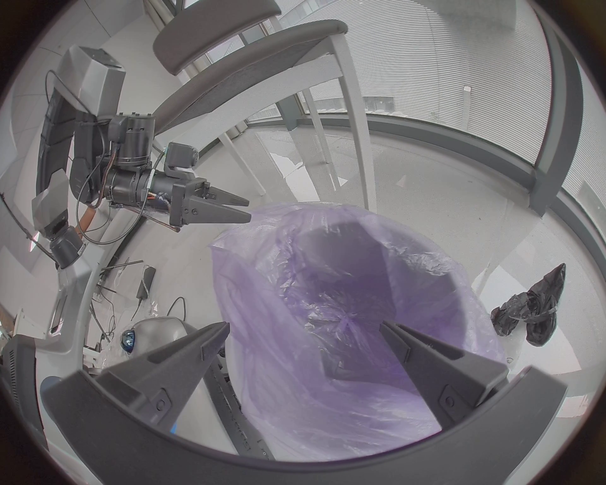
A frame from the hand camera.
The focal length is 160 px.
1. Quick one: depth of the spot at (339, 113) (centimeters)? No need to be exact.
85 cm
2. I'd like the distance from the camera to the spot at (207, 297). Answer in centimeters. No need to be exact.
52 cm
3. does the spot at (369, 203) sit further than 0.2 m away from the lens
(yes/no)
yes
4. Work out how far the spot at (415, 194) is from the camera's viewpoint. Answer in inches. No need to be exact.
16 in
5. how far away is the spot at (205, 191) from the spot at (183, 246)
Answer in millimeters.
764 mm
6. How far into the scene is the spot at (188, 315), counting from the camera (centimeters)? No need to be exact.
52 cm
